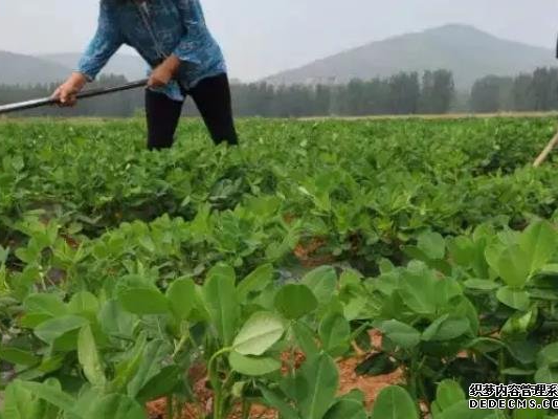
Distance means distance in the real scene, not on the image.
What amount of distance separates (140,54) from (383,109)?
37.9 m

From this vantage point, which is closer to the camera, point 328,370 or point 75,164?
point 328,370

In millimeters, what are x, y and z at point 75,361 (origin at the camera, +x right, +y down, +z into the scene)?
(-280, 210, 1112)

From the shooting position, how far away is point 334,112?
41882mm

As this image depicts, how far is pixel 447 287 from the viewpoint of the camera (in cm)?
119

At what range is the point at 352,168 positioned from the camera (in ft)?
12.5

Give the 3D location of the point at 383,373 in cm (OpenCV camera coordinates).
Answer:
(16, 25, 125)

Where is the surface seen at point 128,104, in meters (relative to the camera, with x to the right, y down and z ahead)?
(-7.24, -5.06, 38.82)

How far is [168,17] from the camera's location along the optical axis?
432 cm

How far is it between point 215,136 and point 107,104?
35.1m

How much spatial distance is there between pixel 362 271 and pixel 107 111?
122ft

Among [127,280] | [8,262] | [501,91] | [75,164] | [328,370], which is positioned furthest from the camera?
[501,91]

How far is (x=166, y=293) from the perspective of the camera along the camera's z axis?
1055 mm

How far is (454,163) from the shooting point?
4.55 m

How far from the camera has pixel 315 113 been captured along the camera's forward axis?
41057 millimetres

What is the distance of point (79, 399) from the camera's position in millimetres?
918

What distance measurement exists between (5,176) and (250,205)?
1.23 meters

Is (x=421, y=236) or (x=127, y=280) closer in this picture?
(x=127, y=280)

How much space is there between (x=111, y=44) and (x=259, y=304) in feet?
11.6

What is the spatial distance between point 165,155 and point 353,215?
156 cm

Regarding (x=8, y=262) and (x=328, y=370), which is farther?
(x=8, y=262)

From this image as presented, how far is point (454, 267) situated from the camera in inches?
57.9

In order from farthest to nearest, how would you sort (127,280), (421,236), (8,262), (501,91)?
(501,91) > (8,262) > (421,236) > (127,280)
